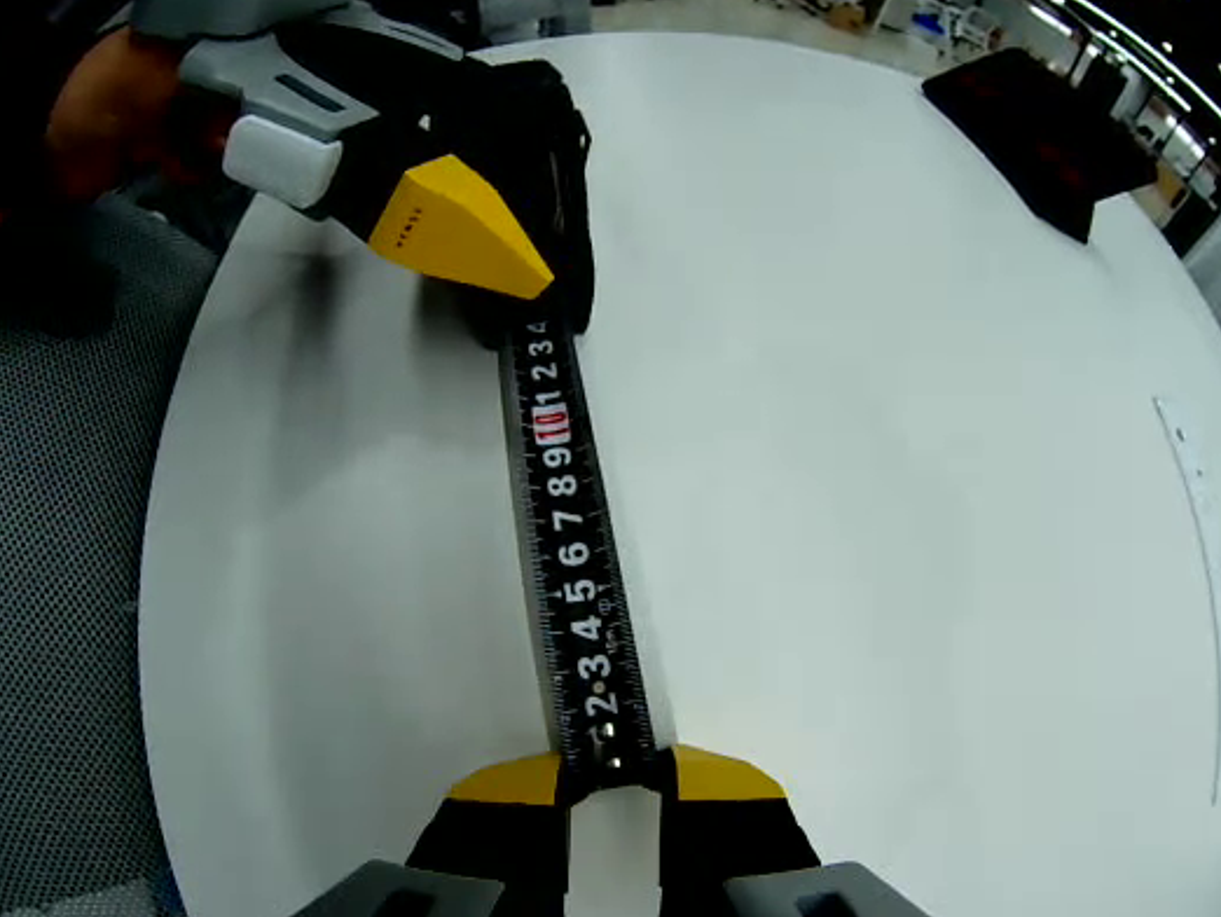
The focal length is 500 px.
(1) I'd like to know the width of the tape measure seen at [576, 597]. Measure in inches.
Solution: around 0.9 in
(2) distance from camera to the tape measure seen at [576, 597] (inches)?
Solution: around 4.7 in
